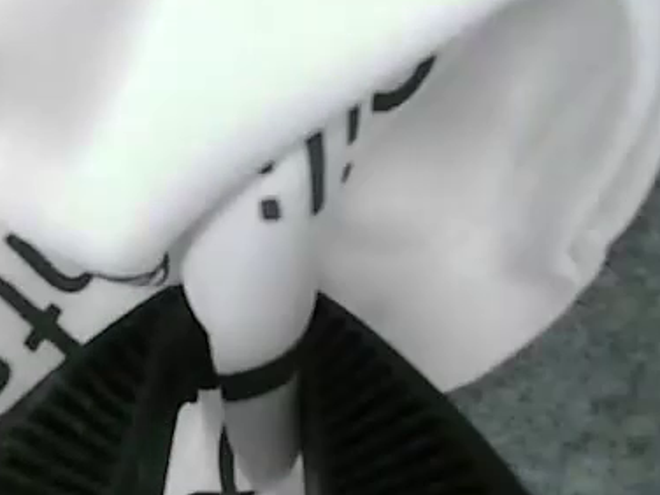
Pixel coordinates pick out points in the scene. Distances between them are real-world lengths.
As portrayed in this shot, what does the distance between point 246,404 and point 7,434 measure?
0.128 feet

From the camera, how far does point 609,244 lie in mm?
141

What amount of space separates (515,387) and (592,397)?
0.015 m

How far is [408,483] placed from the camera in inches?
3.69

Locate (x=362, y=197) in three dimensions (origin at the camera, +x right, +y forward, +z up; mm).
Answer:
(5, 133, 8)

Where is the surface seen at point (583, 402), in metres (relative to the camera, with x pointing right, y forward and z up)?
(0.047, 0.157, -0.029)

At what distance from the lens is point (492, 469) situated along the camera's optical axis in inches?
3.73

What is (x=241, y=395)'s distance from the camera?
4.84 inches

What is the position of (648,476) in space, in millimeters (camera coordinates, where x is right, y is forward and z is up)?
(62, 166, -45)

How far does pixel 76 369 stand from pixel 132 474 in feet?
0.062

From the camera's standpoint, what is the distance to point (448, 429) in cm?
10.1

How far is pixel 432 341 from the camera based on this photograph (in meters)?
0.144

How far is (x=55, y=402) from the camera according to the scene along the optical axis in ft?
0.328

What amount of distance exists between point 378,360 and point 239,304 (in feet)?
0.075

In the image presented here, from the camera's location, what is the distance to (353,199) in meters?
0.133

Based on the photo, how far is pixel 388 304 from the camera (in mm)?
142

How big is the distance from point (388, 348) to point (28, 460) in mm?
51
